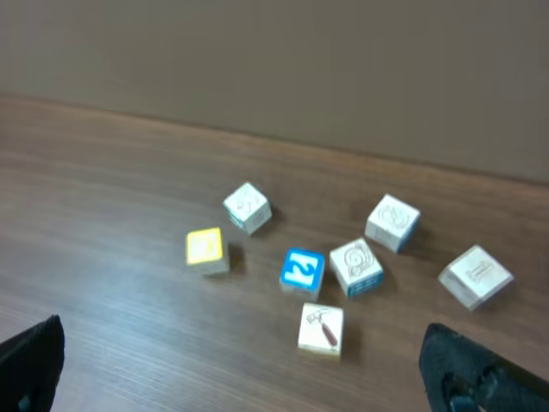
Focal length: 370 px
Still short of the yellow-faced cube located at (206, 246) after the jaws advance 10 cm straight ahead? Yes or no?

yes

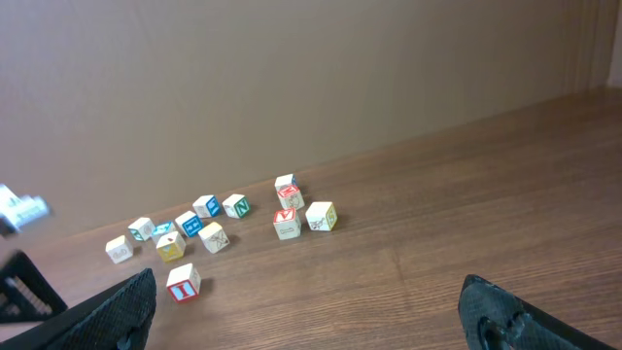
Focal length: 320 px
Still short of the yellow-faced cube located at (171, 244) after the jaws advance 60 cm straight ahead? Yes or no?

no

